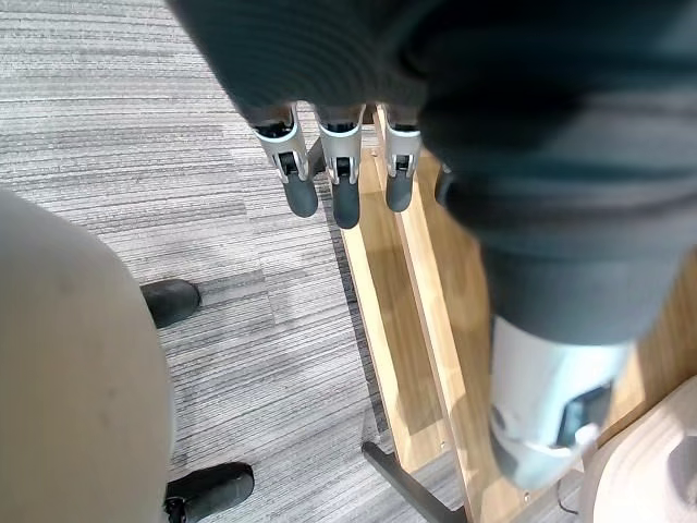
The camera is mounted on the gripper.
[request] camera distance: the rack seen at <382, 312> less than the spot at <549, 349>?
[reply] no
[request] From this vantage point, how far off is the spot at <106, 377>?
[reply] 5.1 in
[request] Does the spot at <25, 133> or the spot at <58, 423> sit farther from the camera?
[reply] the spot at <25, 133>
[request] depth of the spot at <197, 197>
[reply] 20.1 in
